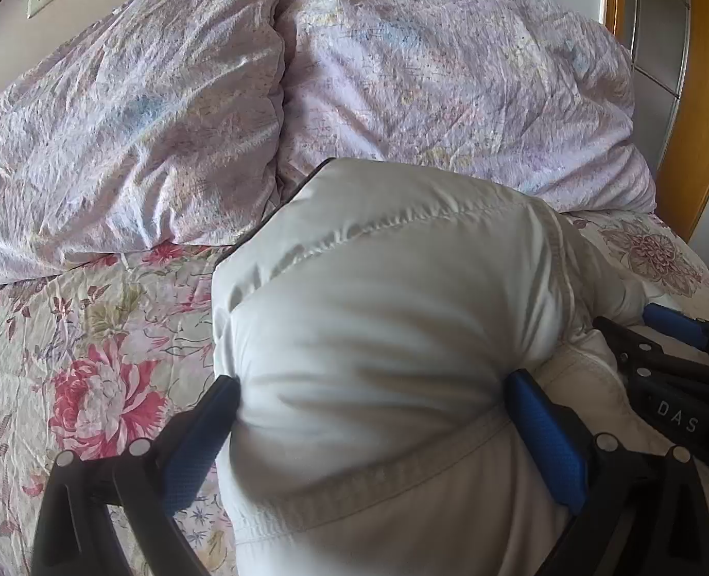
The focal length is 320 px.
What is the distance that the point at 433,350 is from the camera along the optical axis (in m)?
0.09

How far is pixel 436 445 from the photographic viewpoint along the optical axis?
8.4 cm

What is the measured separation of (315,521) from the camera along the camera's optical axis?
0.07 metres

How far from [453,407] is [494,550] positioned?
48 mm

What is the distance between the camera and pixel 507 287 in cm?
10.3

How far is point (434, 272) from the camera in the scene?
0.320 feet

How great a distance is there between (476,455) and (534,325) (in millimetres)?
53

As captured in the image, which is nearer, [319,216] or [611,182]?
[319,216]

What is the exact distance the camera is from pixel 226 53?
22.0cm

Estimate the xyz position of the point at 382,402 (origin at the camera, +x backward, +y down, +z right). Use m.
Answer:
(-0.083, 0.032, 0.008)

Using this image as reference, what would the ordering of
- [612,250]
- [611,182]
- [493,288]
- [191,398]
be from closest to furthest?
1. [493,288]
2. [191,398]
3. [612,250]
4. [611,182]

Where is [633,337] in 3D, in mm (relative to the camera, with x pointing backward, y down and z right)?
(-110, 24, 138)

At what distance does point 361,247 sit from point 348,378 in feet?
0.14

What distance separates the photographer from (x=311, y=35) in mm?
239

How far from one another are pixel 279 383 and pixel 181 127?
25.8 centimetres

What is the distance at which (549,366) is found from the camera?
0.343 feet

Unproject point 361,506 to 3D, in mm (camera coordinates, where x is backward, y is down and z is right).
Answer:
(-71, 59, 1)

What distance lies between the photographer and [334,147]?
28.2 cm

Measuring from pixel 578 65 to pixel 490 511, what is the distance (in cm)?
46.3

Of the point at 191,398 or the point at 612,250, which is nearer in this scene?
the point at 191,398

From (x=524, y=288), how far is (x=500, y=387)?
3.8cm

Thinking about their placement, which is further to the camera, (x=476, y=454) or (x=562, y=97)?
(x=562, y=97)

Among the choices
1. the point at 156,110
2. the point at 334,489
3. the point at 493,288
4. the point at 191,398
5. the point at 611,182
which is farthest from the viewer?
the point at 611,182
